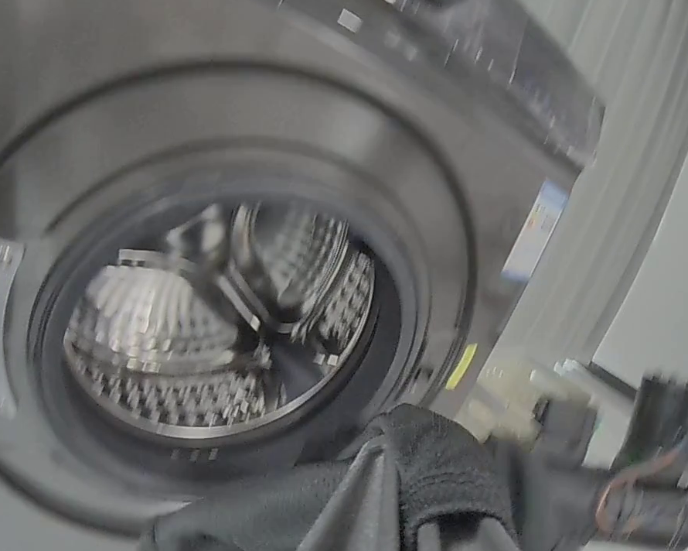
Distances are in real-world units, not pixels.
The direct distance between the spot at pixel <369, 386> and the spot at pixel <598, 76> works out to 134.5 centimetres.
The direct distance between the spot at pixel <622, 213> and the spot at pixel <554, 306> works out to 57.0 centimetres.
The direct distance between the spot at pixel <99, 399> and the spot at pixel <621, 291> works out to 243.8 centimetres.
